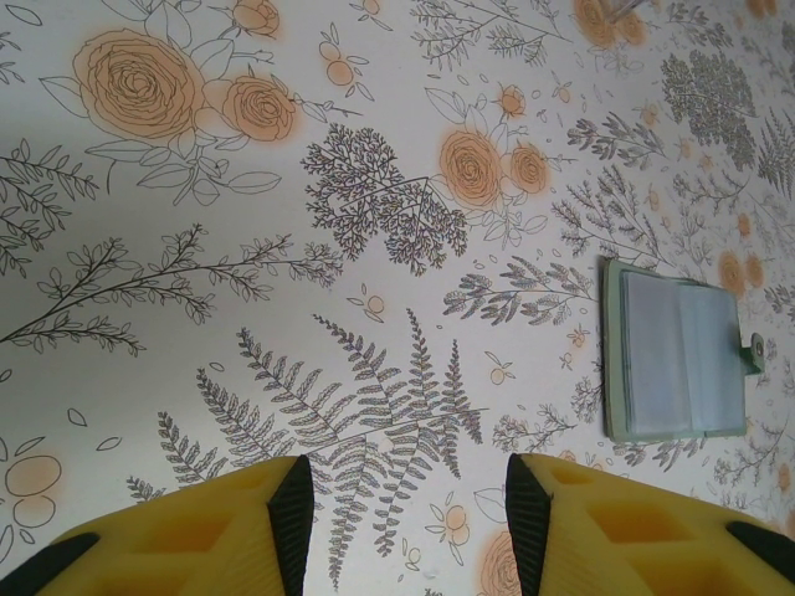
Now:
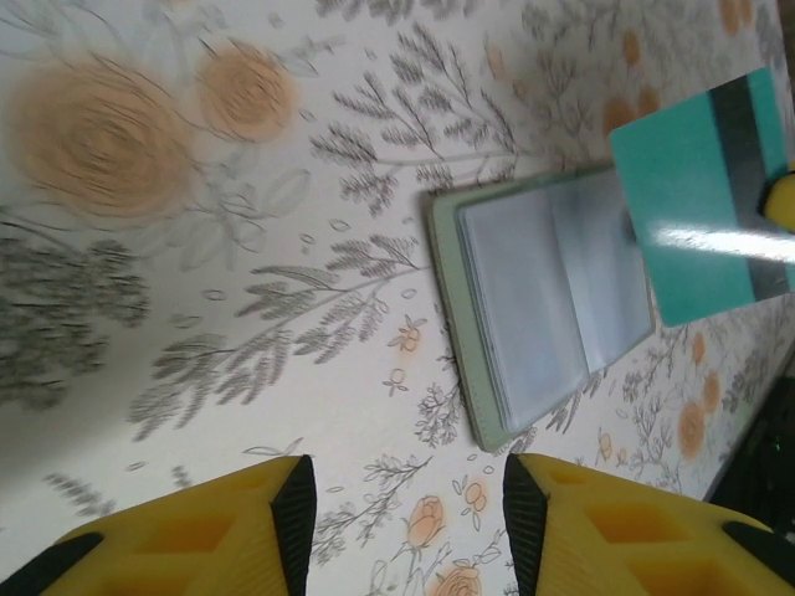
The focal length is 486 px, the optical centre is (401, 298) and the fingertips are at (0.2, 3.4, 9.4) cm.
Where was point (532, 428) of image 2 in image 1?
[642, 451]
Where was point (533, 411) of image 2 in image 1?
[650, 428]
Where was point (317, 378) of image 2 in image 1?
[527, 332]
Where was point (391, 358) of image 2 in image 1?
[567, 344]
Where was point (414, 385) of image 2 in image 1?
[575, 370]
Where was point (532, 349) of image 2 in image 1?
[655, 384]
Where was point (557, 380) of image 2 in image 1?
[669, 417]
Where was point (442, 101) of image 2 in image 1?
[621, 210]
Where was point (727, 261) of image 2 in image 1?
out of view
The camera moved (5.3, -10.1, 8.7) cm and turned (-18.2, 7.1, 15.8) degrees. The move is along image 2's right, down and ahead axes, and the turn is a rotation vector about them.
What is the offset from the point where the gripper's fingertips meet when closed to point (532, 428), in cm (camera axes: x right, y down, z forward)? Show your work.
In image 1: (642, 451)
Lens distortion: small
With the camera's turn undone = (642, 451) rotated by (18.2, -7.1, -15.8) degrees = (575, 233)
Shift in y = 233 − 428 = -195 px
Pixels from centre = 233 − 298 = -65 px
Depth = (focal length × move down − pixels from centre × move ahead) / shift = (486 × (-10.1) − (-65) × 8.7) / (-195) = (-4908.6 − (-565.5)) / (-195) = -4343.1 / (-195) = 22.3 cm
Right of the camera = (x − centre x) × depth / focal length = (532 − 401) × 22.3 / 486 = 6.0 cm
Down from the camera = (y − centre y) × depth / focal length = (428 − 298) × 22.3 / 486 = 6.0 cm
Offset = (right, down, depth) − fingertips = (6.0, 6.0, 22.3) − (0.2, 3.4, 9.4) = (5.8, 2.6, 12.9) cm
If I closed now, would that point be between the fingertips? no
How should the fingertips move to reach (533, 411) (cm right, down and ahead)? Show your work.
In image 1: (650, 428)
Lens distortion: small
With the camera's turn undone = (650, 428) rotated by (18.2, -7.1, -15.8) degrees = (579, 210)
Shift in y = 210 − 411 = -201 px
Pixels from centre = 210 − 298 = -88 px
Depth = (focal length × move down − pixels from centre × move ahead) / shift = (486 × (-10.1) − (-88) × 8.7) / (-201) = (-4908.6 − (-765.6)) / (-201) = -4143 / (-201) = 20.6 cm
Right of the camera = (x − centre x) × depth / focal length = (533 − 401) × 20.6 / 486 = 5.6 cm
Down from the camera = (y − centre y) × depth / focal length = (411 − 298) × 20.6 / 486 = 4.8 cm
Offset = (right, down, depth) − fingertips = (5.6, 4.8, 20.6) − (0.2, 3.4, 9.4) = (5.4, 1.4, 11.2) cm
If I closed now, would that point be between the fingertips? no
